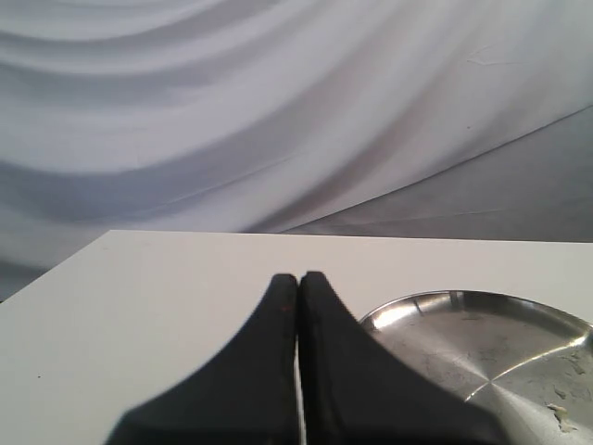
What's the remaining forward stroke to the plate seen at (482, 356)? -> About 25.5 cm along the axis.
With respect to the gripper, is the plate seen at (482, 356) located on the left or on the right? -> Right, I think.
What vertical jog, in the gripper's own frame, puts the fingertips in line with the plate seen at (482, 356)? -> Go 21.7 cm down.
